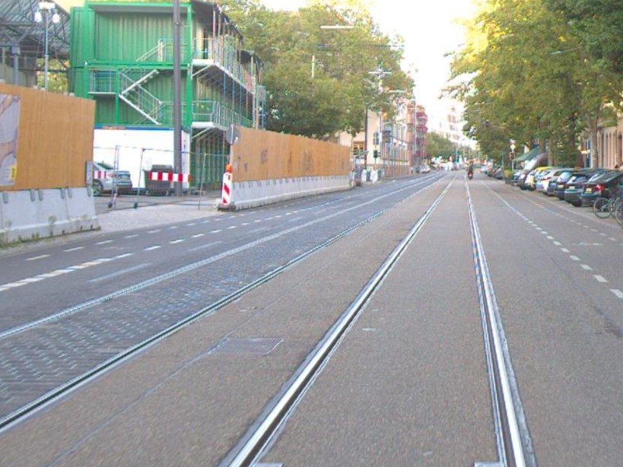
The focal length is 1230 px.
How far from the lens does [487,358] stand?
979cm

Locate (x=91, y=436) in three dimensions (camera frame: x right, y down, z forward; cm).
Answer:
(-123, 109, 726)

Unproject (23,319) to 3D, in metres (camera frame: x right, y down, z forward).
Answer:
(-2.92, 0.83, 13.20)

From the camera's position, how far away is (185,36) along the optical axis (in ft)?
201

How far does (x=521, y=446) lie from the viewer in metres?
6.99

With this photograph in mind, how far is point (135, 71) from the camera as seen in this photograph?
61405 millimetres

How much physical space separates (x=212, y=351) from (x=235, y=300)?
400 cm

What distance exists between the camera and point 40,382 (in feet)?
30.1

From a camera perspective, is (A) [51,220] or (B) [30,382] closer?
(B) [30,382]

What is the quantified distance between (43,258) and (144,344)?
11.3m

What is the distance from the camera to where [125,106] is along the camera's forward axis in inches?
2425

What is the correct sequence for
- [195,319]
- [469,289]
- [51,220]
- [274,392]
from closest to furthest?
[274,392], [195,319], [469,289], [51,220]

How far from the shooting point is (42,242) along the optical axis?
26.3 m

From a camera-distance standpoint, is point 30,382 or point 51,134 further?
point 51,134

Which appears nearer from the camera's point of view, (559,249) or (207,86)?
(559,249)

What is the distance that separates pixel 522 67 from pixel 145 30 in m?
18.6

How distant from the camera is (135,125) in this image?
5919 centimetres

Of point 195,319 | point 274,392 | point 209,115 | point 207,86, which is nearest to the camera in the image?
point 274,392

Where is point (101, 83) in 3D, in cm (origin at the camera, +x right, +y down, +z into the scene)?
(-1014, -702, 6152)

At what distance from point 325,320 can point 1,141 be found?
13.9 meters

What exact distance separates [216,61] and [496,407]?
52199 mm

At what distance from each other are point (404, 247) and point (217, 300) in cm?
939

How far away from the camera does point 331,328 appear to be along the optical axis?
11788mm
